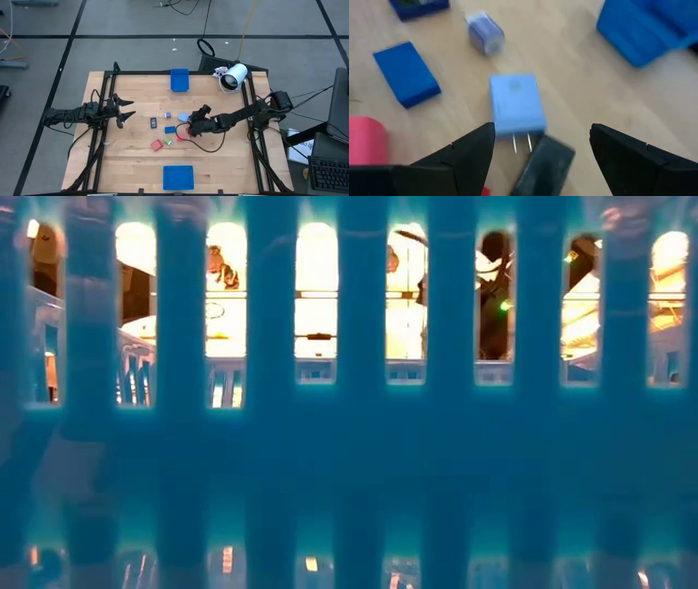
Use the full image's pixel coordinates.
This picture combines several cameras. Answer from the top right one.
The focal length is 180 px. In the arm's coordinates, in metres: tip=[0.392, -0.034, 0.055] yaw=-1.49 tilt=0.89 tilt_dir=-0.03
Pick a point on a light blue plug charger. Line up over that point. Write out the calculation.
Light blue plug charger: at (517, 103)
Spot straight below the gripper: (526, 150)
Gap right in the image ≈ -0.013 m
Gap up in the image ≈ 0.032 m
Image right, in the arm's axes = (cos(yaw), sin(yaw)) = (cos(-1.49), sin(-1.49)) = (0.081, -0.997)
Image up, in the arm's axes = (-sin(yaw), cos(yaw)) = (0.997, 0.081)
Move = gap right · image right + gap up · image up = -0.013 · (0.081, -0.997) + 0.032 · (0.997, 0.081) = (0.031, 0.016) m
New position = tip + move = (0.392, -0.034) + (0.031, 0.016) = (0.423, -0.018) m
Distance to move = √(0.031² + 0.016²) = 0.035 m
Lined up before moving (within 0.02 m)? 0.035 ≥ 0.02, so no
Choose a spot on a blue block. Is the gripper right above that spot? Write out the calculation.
Blue block: at (406, 73)
Spot straight below the gripper: (526, 150)
Gap right in the image ≈ -0.112 m
Gap up in the image ≈ 0.057 m
Image right, in the arm's axes = (cos(yaw), sin(yaw)) = (cos(-1.49), sin(-1.49)) = (0.081, -0.997)
Image up, in the arm's axes = (-sin(yaw), cos(yaw)) = (0.997, 0.081)
Move = gap right · image right + gap up · image up = -0.112 · (0.081, -0.997) + 0.057 · (0.997, 0.081) = (0.048, 0.116) m
New position = tip + move = (0.392, -0.034) + (0.048, 0.116) = (0.440, 0.082) m
Distance to move = √(0.048² + 0.116²) = 0.126 m
Lined up (within 0.02 m)? 0.126 ≥ 0.02, so no
